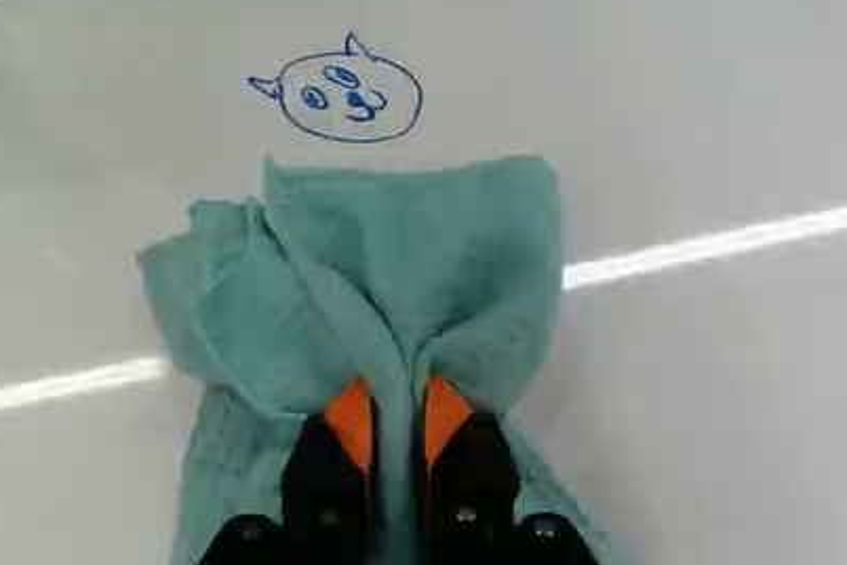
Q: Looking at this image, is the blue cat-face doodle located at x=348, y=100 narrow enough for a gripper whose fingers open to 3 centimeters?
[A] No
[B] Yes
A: [A]
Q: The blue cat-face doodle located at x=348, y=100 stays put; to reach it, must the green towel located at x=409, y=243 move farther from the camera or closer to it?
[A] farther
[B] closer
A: [A]
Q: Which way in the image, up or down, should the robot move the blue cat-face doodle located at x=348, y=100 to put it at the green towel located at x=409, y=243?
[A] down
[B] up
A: [A]
